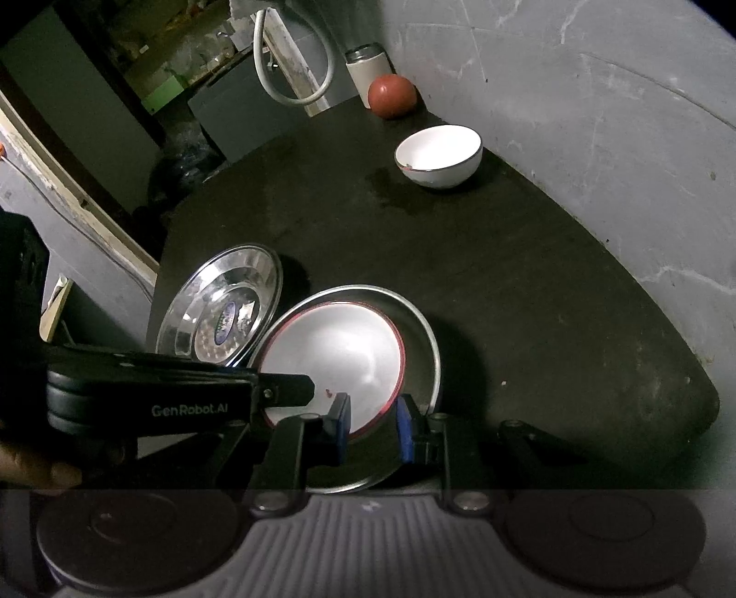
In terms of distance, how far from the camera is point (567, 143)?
0.688 feet

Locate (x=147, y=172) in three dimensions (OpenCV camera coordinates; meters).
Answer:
(-1.308, -0.822, 1.512)

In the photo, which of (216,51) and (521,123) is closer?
(521,123)

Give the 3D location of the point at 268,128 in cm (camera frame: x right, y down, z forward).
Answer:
(-38.8, -67.7, 105.5)

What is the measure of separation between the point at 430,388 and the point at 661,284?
0.18 metres

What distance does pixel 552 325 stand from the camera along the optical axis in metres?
0.21

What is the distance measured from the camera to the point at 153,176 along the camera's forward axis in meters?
1.49

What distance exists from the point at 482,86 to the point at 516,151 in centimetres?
7.3

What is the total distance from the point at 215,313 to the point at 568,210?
358mm

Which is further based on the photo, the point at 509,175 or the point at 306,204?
the point at 306,204

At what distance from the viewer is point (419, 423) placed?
10.4 centimetres

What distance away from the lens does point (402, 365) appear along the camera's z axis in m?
0.17

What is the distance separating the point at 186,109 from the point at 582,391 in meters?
2.14

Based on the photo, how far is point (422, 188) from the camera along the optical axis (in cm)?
33.2

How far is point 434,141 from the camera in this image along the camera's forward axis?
12.86 inches

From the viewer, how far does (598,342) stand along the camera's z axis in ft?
0.63

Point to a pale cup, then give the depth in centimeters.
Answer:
(368,69), 43.3 centimeters

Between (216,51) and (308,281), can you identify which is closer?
(308,281)

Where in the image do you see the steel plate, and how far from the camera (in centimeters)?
(427,340), 16.8 centimeters
